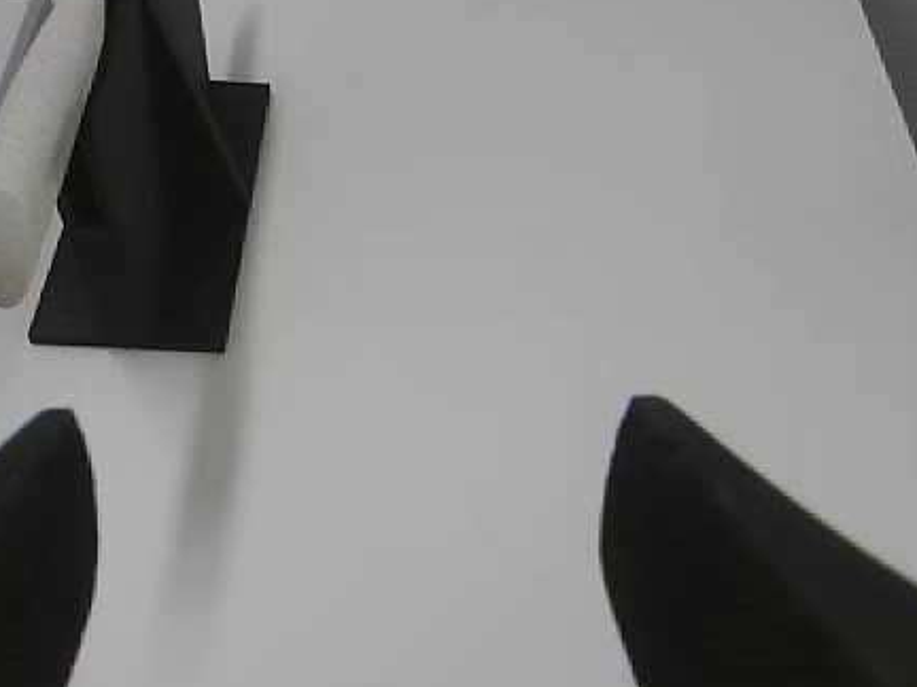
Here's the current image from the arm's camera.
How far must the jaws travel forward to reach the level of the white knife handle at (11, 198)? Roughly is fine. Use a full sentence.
Along the gripper's pointing direction, the white knife handle at (11, 198) lies ahead of the fingertips by 15 centimetres.
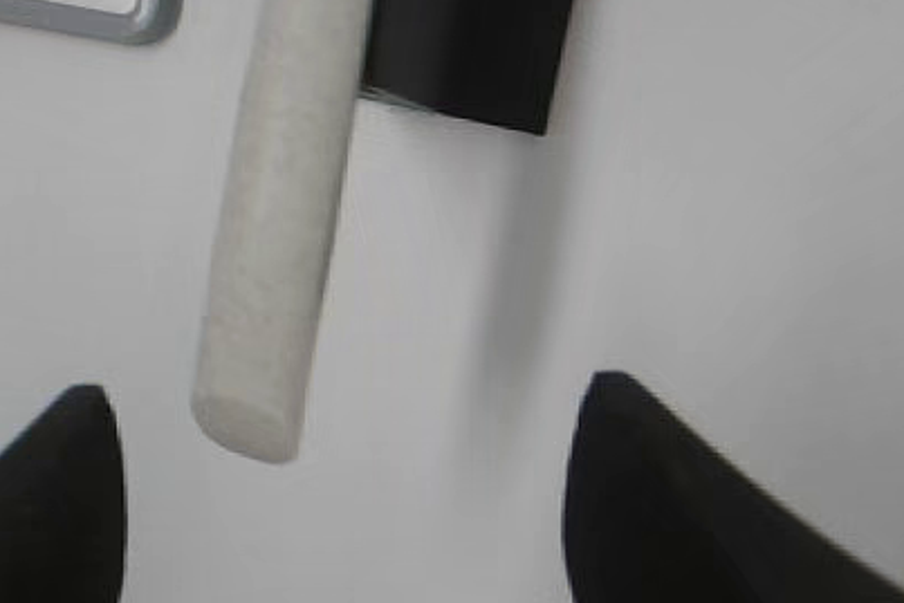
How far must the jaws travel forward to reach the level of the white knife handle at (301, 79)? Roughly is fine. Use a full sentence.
Along the gripper's pointing direction, the white knife handle at (301, 79) lies ahead of the fingertips by 8 centimetres.
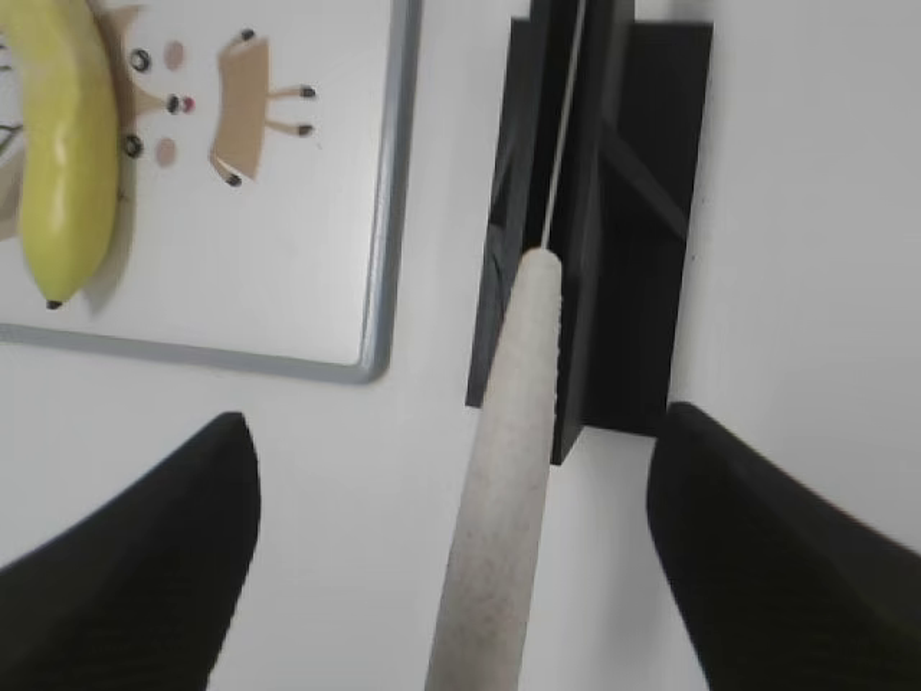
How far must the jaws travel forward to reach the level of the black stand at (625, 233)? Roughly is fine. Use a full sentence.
Along the gripper's pointing direction, the black stand at (625, 233) lies ahead of the fingertips by 15 centimetres.
